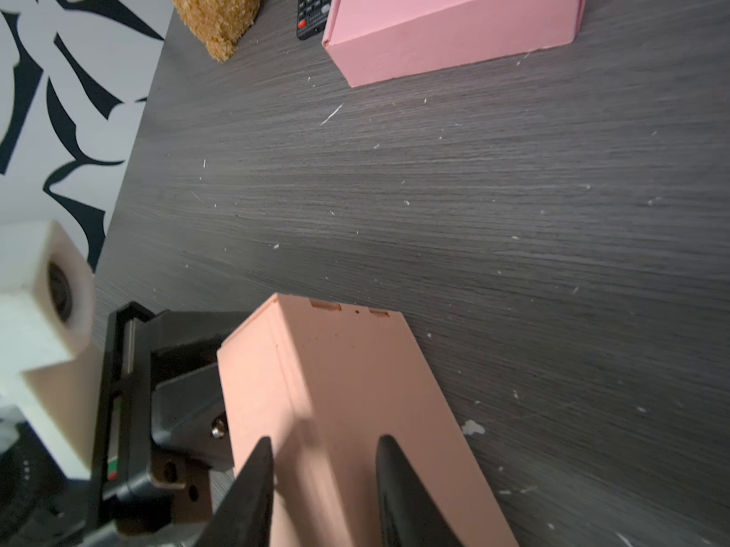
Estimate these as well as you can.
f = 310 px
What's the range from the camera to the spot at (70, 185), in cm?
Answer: 46.8 cm.
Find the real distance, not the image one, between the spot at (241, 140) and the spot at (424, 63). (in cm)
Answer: 20.5 cm.
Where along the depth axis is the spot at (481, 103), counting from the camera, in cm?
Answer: 20.4 cm.
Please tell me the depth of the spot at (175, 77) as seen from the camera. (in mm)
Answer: 441 mm.
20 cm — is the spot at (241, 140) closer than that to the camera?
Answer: No.
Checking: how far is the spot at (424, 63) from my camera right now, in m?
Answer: 0.219 m.
